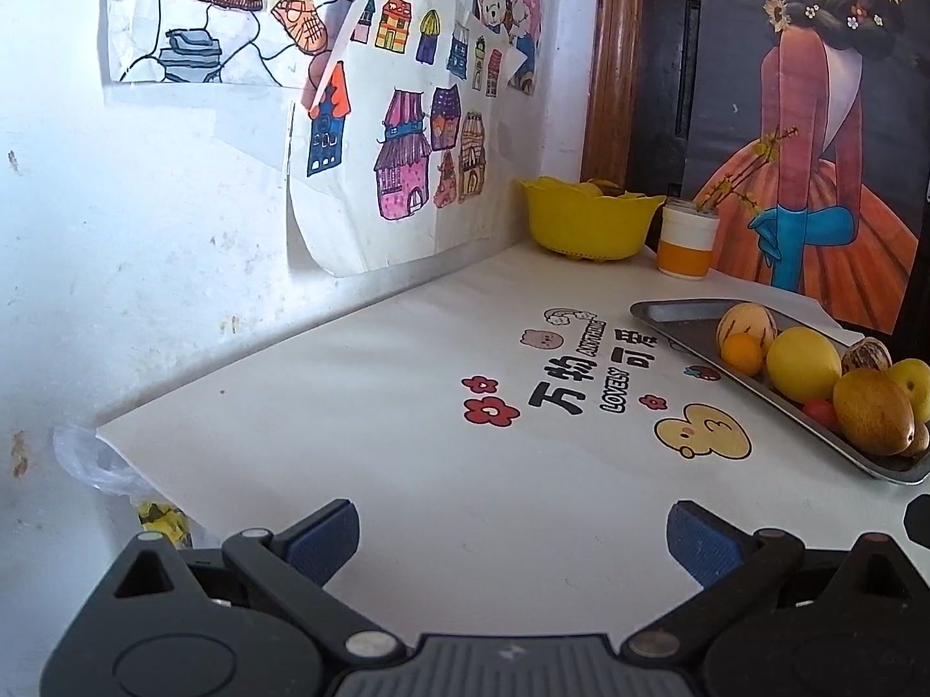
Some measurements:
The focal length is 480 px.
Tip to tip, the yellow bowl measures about 16.4 cm.
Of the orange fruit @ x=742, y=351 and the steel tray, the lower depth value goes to the orange fruit.
